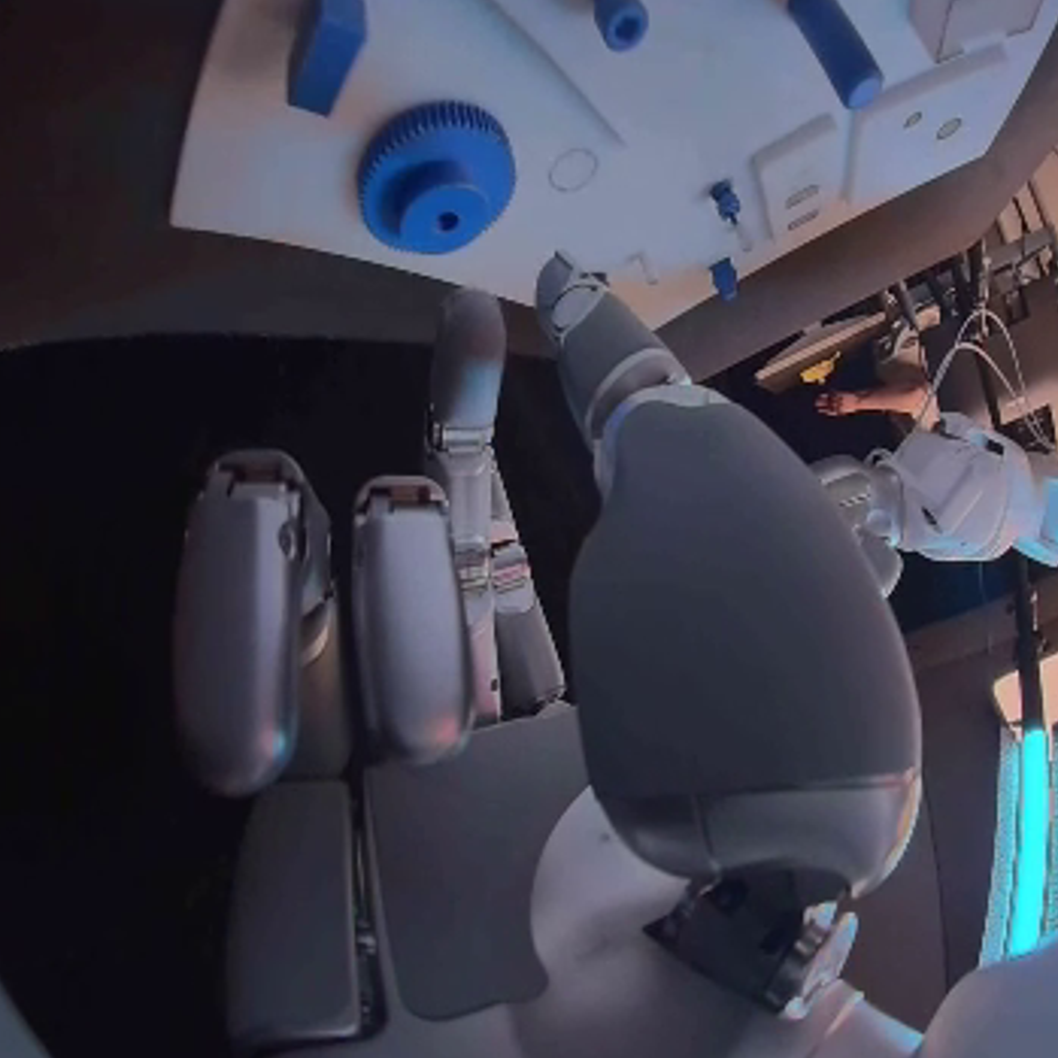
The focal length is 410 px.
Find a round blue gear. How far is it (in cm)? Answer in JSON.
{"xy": [438, 174], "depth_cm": 12.1}
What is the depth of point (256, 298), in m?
0.160
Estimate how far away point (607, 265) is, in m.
0.255
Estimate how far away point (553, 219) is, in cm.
19.4
